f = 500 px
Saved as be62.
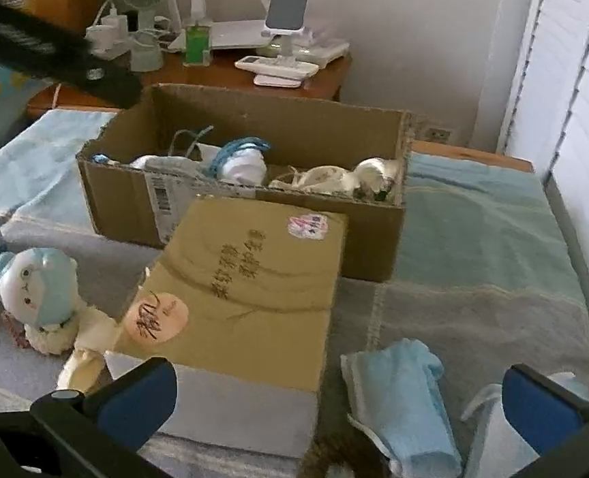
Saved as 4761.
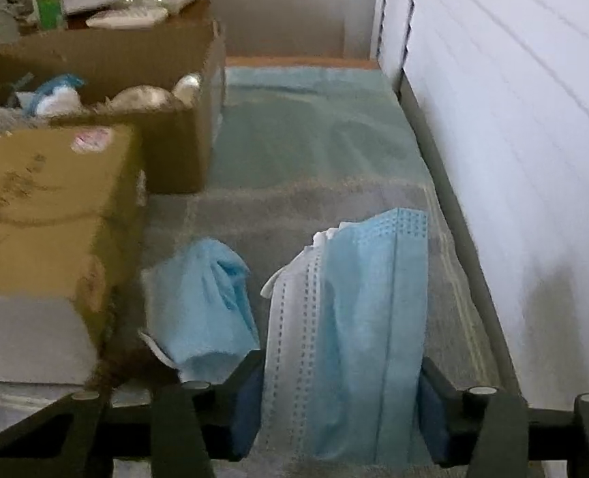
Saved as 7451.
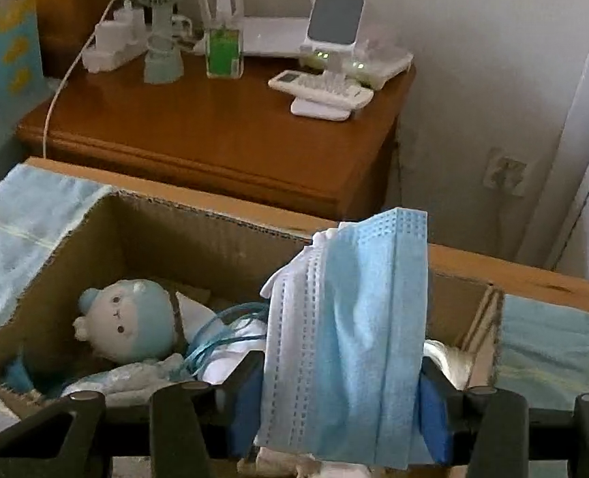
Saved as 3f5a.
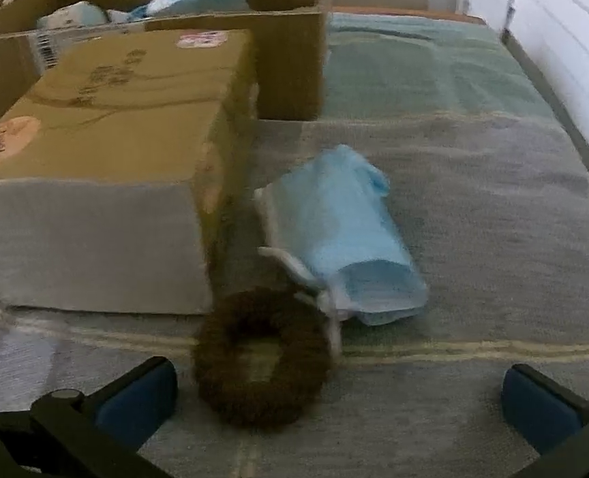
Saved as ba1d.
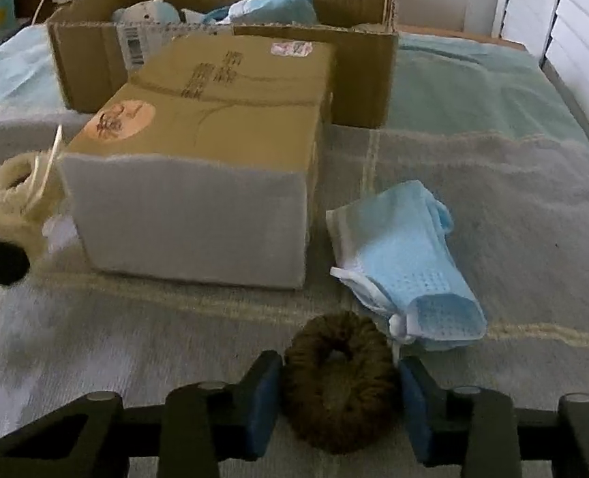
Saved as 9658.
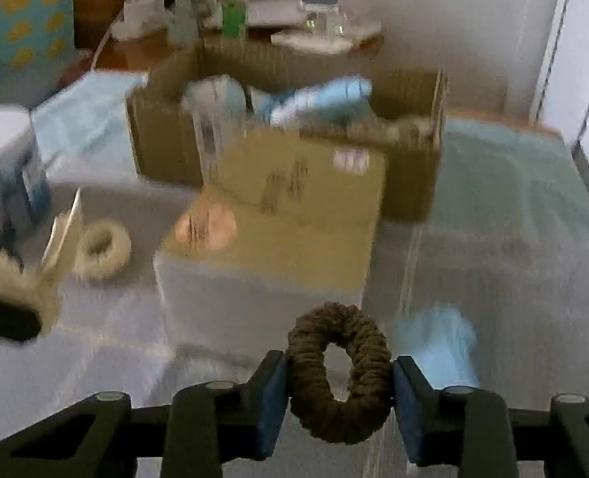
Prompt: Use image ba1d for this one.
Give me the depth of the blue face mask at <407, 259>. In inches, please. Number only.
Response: 6.6

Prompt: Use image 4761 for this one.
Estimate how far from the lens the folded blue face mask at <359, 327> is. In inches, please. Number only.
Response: 5.1

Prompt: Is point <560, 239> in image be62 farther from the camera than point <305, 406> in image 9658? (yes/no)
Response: yes

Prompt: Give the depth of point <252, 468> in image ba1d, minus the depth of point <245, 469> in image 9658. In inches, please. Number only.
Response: -2.2

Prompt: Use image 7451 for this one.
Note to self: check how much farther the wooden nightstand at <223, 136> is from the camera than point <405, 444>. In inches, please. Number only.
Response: 18.3

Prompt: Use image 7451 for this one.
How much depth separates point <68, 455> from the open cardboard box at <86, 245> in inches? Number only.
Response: 8.1

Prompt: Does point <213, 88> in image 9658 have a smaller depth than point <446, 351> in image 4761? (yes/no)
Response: no

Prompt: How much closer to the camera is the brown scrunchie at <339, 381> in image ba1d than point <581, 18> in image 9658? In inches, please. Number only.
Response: 19.9

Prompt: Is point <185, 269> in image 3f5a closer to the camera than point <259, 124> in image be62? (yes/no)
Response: yes

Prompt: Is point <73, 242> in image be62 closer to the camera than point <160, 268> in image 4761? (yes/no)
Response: no

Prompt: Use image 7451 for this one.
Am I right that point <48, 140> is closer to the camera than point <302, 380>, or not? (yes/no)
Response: no

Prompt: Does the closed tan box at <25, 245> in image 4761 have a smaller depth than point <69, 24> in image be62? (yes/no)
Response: yes

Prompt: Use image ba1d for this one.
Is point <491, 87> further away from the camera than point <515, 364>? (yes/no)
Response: yes

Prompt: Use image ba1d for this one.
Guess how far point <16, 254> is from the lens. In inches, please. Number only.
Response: 7.1

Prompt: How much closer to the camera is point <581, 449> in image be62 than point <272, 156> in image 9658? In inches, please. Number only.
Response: 8.9

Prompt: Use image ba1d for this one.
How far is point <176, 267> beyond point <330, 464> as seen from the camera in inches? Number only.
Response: 2.1

